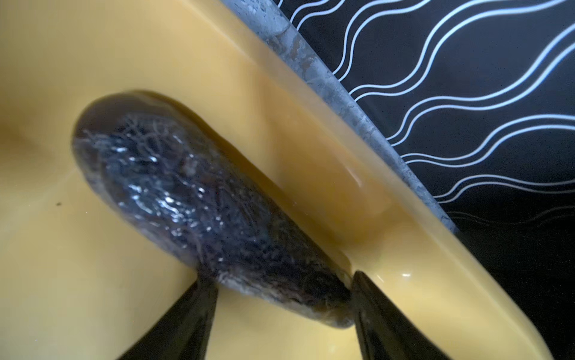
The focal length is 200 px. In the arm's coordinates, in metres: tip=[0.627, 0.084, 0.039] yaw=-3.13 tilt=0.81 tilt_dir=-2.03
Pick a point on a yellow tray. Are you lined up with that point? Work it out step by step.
Yellow tray: pixel (93, 280)
Spot straight below the gripper: (283, 284)
Error right in the picture ≈ -0.076 m
Error up in the picture ≈ 0.005 m
Picture right, in the arm's axes = (cos(yaw), sin(yaw)) = (cos(-3.13), sin(-3.13)) = (-1.000, -0.012)
Picture up, in the arm's axes = (-sin(yaw), cos(yaw)) = (0.012, -1.000)
Move = error right × picture right + error up × picture up = -0.076 × (-1.000, -0.012) + 0.005 × (0.012, -1.000) = (0.076, -0.004) m
Target = tip + move = (0.627, 0.084) + (0.076, -0.004) = (0.703, 0.080) m
Distance to move = √(0.076² + (-0.004)²) = 0.076 m
Lined up (within 0.02 m)? 0.076 ≥ 0.02, so no
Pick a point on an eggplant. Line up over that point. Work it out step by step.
Eggplant: pixel (193, 199)
Spot straight below the gripper: (283, 284)
Error right in the picture ≈ -0.043 m
Error up in the picture ≈ 0.033 m
Picture right, in the arm's axes = (cos(yaw), sin(yaw)) = (cos(-3.13), sin(-3.13)) = (-1.000, -0.012)
Picture up, in the arm's axes = (-sin(yaw), cos(yaw)) = (0.012, -1.000)
Move = error right × picture right + error up × picture up = -0.043 × (-1.000, -0.012) + 0.033 × (0.012, -1.000) = (0.043, -0.032) m
Target = tip + move = (0.627, 0.084) + (0.043, -0.032) = (0.670, 0.052) m
Distance to move = √(0.043² + (-0.032)²) = 0.054 m
Already lined up (within 0.02 m)? 0.054 ≥ 0.02, so no
